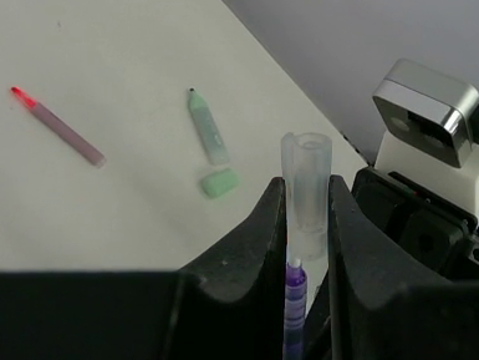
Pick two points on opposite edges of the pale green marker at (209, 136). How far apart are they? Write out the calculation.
Real span: about 10.3 cm
Edges: (191, 88), (221, 165)
Span in pixels = sqrt((221 - 191)^2 + (165 - 88)^2) = 83 px
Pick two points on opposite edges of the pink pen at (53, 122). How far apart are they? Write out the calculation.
Real span: about 10.4 cm
Edges: (11, 88), (102, 163)
Span in pixels = sqrt((102 - 11)^2 + (163 - 88)^2) = 118 px
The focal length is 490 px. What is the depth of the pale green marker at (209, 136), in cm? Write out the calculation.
Depth = focal length * real span / span in pixels = 490 * 10.3 / 83 = 60.8 cm
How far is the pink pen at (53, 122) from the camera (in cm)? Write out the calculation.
Depth = focal length * real span / span in pixels = 490 * 10.4 / 118 = 43.2 cm
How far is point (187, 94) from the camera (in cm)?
59.6
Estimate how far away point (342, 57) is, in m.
0.807
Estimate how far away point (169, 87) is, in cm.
58.1
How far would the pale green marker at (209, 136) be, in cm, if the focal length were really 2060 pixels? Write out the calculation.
Depth = focal length * real span / span in pixels = 2060 * 10.3 / 83 = 255.6 cm
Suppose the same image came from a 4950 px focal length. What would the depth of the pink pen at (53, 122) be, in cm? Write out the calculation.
Depth = focal length * real span / span in pixels = 4950 * 10.4 / 118 = 436.3 cm
